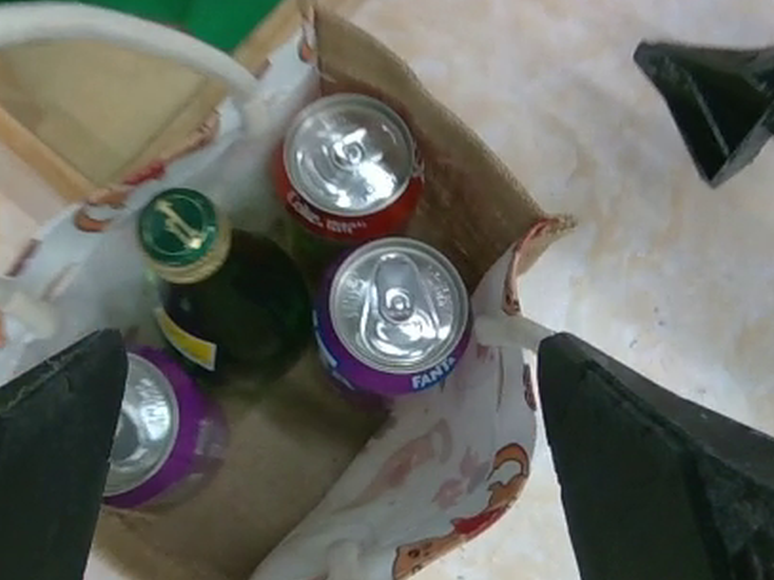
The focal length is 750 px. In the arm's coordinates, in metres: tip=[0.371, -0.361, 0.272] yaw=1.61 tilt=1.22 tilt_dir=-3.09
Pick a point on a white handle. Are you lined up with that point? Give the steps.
White handle: pixel (10, 23)
Spot straight below the gripper: (351, 458)
Error right in the picture ≈ -0.079 m
Error up in the picture ≈ 0.083 m
Picture right, in the arm's axes = (cos(yaw), sin(yaw)) = (cos(1.61), sin(1.61)) = (-0.039, 0.999)
Picture up, in the arm's axes = (-sin(yaw), cos(yaw)) = (-0.999, -0.039)
Move = error right × picture right + error up × picture up = -0.079 × (-0.039, 0.999) + 0.083 × (-0.999, -0.039) = (-0.080, -0.082) m
Goal = tip + move = (0.371, -0.361) + (-0.080, -0.082) = (0.291, -0.443) m
Distance to move = √((-0.080)² + (-0.082)²) = 0.115 m
Lined up (within 0.02 m)? 0.115 ≥ 0.02, so no
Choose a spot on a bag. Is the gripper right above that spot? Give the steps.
Bag: pixel (320, 476)
Spot straight below the gripper: (351, 458)
Error right in the picture ≈ -0.015 m
Error up in the picture ≈ -0.008 m
Picture right, in the arm's axes = (cos(yaw), sin(yaw)) = (cos(1.61), sin(1.61)) = (-0.039, 0.999)
Picture up, in the arm's axes = (-sin(yaw), cos(yaw)) = (-0.999, -0.039)
Move = error right × picture right + error up × picture up = -0.015 × (-0.039, 0.999) + (-0.008) × (-0.999, -0.039) = (0.009, -0.015) m
Goal = tip + move = (0.371, -0.361) + (0.009, -0.015) = (0.380, -0.376) m
Distance to move = √(0.009² + (-0.015)²) = 0.017 m
Lined up (within 0.02 m)? 0.017 < 0.02, so yes
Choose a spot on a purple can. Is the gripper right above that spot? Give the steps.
Purple can: pixel (172, 436)
Spot straight below the gripper: (351, 458)
Error right in the picture ≈ -0.064 m
Error up in the picture ≈ -0.001 m
Picture right, in the arm's axes = (cos(yaw), sin(yaw)) = (cos(1.61), sin(1.61)) = (-0.039, 0.999)
Picture up, in the arm's axes = (-sin(yaw), cos(yaw)) = (-0.999, -0.039)
Move = error right × picture right + error up × picture up = -0.064 × (-0.039, 0.999) + (-0.001) × (-0.999, -0.039) = (0.003, -0.064) m
Goal = tip + move = (0.371, -0.361) + (0.003, -0.064) = (0.374, -0.425) m
Distance to move = √(0.003² + (-0.064)²) = 0.064 m
Lined up (within 0.02 m)? 0.064 ≥ 0.02, so no
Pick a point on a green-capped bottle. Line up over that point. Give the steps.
Green-capped bottle: pixel (234, 312)
Spot straight below the gripper: (351, 458)
Error right in the picture ≈ -0.041 m
Error up in the picture ≈ 0.044 m
Picture right, in the arm's axes = (cos(yaw), sin(yaw)) = (cos(1.61), sin(1.61)) = (-0.039, 0.999)
Picture up, in the arm's axes = (-sin(yaw), cos(yaw)) = (-0.999, -0.039)
Move = error right × picture right + error up × picture up = -0.041 × (-0.039, 0.999) + 0.044 × (-0.999, -0.039) = (-0.042, -0.043) m
Goal = tip + move = (0.371, -0.361) + (-0.042, -0.043) = (0.329, -0.404) m
Distance to move = √((-0.042)² + (-0.043)²) = 0.060 m
Already lined up (within 0.02 m)? 0.060 ≥ 0.02, so no
